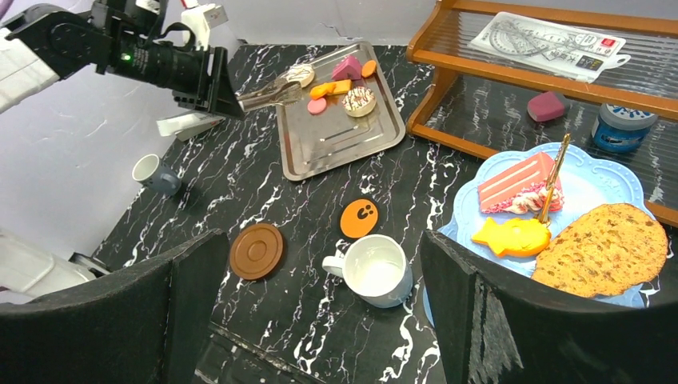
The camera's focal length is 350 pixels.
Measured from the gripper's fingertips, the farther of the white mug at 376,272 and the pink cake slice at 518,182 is the white mug.
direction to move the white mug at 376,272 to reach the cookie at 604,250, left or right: right
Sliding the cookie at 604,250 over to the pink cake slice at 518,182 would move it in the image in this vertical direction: up.
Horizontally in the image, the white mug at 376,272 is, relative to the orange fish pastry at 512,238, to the left.
